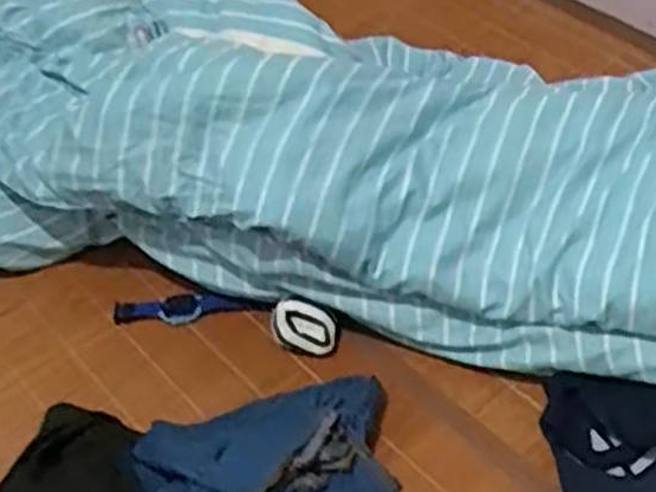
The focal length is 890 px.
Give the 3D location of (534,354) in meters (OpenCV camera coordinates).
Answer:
(0.243, 0.127, 1.016)

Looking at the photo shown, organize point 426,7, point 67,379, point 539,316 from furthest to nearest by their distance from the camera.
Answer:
point 426,7, point 67,379, point 539,316

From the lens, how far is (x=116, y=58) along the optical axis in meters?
1.269

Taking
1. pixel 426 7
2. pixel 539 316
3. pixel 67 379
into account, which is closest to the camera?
pixel 539 316

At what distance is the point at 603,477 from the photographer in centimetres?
92.6

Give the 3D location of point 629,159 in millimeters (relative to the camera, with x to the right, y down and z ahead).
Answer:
(360, -104, 1027)

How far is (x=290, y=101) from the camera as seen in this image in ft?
3.503

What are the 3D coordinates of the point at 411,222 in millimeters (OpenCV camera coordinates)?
(101, -27, 1051)

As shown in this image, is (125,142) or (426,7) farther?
(426,7)

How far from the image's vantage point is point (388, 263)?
3.400ft

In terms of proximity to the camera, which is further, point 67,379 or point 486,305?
point 67,379

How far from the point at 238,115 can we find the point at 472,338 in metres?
0.385

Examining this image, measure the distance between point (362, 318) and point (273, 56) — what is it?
0.332 m

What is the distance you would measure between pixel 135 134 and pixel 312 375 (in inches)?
14.02

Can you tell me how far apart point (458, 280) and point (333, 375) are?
0.689ft

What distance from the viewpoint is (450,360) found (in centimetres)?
107.2

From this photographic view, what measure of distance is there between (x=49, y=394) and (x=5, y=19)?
0.499 metres

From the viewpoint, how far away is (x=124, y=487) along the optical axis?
40.23 inches

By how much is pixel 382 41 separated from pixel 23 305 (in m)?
0.649

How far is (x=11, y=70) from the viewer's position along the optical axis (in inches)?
48.95

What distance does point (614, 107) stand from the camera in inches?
42.24

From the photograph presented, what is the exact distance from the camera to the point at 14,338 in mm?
1210

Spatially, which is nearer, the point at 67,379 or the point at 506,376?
the point at 506,376
